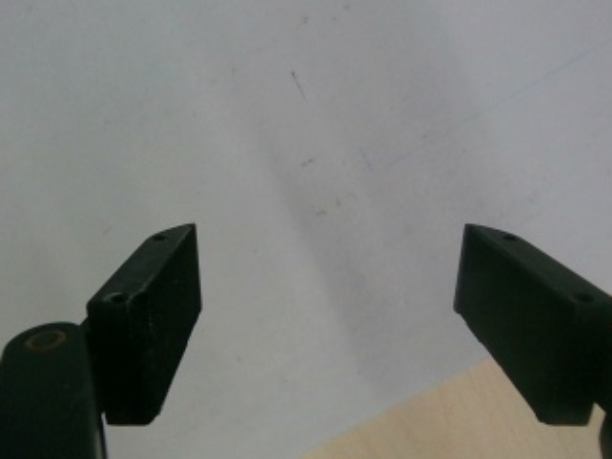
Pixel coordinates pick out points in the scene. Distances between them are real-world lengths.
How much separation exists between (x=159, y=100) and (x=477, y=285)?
17.7cm

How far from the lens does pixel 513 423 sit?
23.8cm

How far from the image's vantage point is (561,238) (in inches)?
8.95

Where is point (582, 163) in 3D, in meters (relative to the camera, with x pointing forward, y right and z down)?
(0.223, 0.146, -0.035)

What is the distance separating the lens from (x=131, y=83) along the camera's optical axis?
207 millimetres

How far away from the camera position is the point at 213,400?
0.23 meters

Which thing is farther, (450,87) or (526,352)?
(450,87)

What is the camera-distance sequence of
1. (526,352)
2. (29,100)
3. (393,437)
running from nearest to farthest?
(526,352), (29,100), (393,437)

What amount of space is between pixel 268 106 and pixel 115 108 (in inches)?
3.07

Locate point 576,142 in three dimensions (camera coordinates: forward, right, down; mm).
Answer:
(222, 142, -46)

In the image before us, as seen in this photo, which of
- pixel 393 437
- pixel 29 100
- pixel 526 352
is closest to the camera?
pixel 526 352

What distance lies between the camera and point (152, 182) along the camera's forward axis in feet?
0.70

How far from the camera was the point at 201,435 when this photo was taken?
0.751ft

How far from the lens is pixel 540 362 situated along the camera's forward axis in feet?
0.25

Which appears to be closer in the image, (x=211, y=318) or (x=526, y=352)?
(x=526, y=352)

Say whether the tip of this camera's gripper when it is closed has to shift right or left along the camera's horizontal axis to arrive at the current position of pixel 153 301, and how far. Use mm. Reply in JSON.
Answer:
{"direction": "left", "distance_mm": 32}

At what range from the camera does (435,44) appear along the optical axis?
21.2 centimetres

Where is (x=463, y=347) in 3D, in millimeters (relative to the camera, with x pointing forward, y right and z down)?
(231, 86, 65)

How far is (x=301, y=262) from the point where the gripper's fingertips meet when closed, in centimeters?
11.0

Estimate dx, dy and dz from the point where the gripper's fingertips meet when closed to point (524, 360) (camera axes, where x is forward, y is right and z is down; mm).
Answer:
(-31, 38, 19)

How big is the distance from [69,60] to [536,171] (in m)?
0.25

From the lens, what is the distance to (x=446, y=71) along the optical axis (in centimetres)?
21.4

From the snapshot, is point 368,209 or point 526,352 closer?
point 526,352

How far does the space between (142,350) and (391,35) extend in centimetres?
19.7

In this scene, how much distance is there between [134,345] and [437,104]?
0.20 meters

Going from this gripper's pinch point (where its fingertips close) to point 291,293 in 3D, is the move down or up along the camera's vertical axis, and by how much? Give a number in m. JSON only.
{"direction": "down", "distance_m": 0.028}

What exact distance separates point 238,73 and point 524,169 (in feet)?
0.52
